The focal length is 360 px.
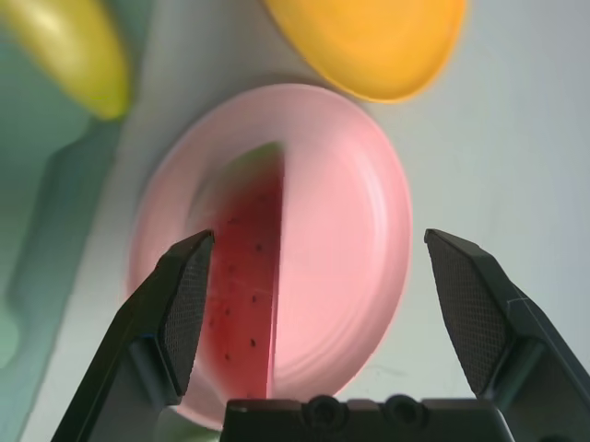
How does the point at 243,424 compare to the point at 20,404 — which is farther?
the point at 20,404

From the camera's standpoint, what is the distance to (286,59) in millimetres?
210

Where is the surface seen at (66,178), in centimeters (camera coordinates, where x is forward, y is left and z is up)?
(15.6, 9.7, 1.9)

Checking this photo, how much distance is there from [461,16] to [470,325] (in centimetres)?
27.0

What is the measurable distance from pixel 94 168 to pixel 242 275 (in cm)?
8.3

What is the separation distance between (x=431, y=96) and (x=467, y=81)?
52mm

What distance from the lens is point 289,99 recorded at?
0.197 m

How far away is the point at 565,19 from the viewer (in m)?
0.380

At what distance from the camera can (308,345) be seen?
0.789 ft

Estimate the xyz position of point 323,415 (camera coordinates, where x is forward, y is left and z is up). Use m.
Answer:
(0.064, -0.006, -0.034)

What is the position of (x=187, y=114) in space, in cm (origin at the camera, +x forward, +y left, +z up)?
(18.3, 5.2, 5.4)

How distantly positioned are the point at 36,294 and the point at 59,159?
0.060m

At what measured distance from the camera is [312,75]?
22.2 cm

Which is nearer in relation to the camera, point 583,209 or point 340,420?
point 340,420

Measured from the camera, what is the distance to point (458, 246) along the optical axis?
0.105 metres

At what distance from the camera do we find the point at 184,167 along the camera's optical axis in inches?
7.25

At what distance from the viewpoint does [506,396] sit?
0.274ft

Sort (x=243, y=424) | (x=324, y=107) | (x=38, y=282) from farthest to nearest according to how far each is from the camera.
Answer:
(x=324, y=107) > (x=38, y=282) > (x=243, y=424)

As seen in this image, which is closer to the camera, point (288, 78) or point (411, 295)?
point (288, 78)

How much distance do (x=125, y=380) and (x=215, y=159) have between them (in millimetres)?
133

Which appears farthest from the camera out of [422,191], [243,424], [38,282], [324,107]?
[422,191]

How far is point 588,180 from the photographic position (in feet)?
1.515

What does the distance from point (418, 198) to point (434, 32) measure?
12.3 centimetres
